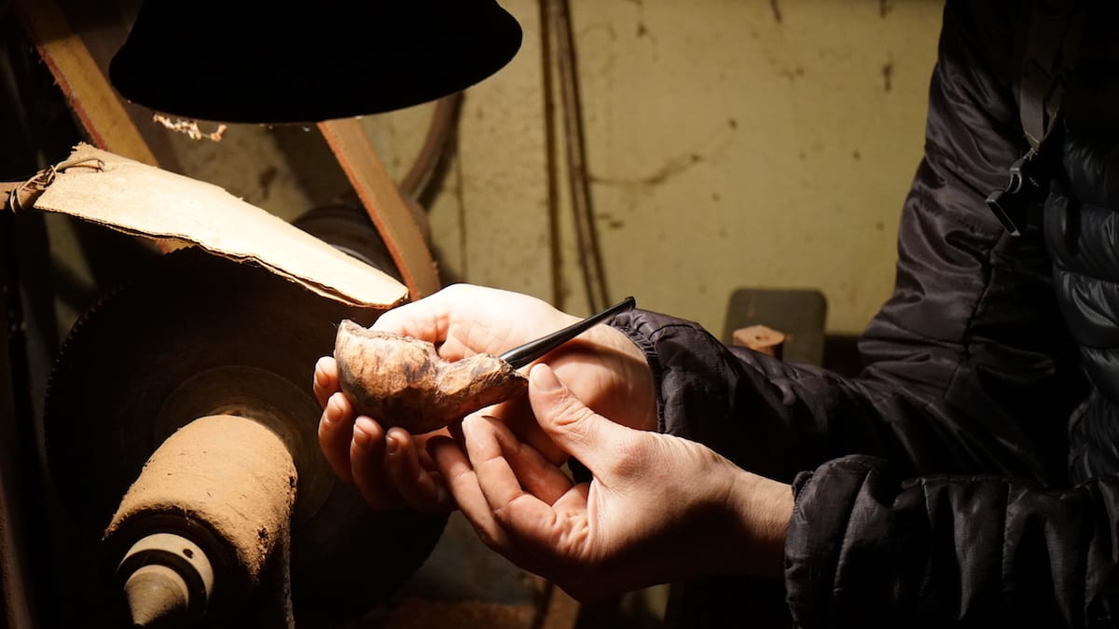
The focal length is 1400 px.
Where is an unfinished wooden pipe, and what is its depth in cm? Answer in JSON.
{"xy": [435, 379], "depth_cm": 74.7}
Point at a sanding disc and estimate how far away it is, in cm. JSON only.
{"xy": [214, 373], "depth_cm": 86.8}
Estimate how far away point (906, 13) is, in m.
1.160
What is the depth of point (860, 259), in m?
1.267
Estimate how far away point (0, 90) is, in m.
1.115
